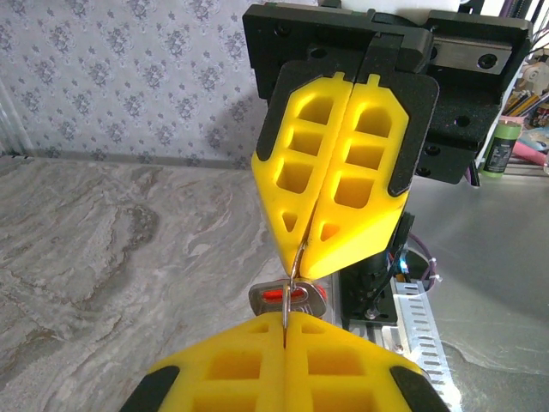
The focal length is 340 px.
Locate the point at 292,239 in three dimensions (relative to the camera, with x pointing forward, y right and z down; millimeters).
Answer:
(102, 4, 10)

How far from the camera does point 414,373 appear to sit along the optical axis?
62 mm

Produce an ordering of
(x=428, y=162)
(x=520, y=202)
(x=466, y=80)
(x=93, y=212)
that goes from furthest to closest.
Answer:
(x=520, y=202), (x=93, y=212), (x=428, y=162), (x=466, y=80)

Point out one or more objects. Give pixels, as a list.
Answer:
- keys (288, 299)
- keyring (295, 273)

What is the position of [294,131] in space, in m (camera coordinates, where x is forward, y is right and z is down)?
(0.111, 0.005, -0.025)

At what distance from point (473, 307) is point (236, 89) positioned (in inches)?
22.13

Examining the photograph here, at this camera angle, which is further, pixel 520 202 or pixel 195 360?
pixel 520 202

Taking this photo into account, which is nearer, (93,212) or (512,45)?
(512,45)

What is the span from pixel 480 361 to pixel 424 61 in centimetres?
40.4

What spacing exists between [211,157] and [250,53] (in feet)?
2.17

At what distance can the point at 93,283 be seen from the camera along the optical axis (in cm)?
46.4

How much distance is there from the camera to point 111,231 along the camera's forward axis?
1.805ft

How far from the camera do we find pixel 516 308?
0.45 m

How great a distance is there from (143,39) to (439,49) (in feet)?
2.18

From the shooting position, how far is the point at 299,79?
0.12m

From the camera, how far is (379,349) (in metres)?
0.07

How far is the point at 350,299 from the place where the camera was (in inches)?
17.45

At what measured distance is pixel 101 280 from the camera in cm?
47.0
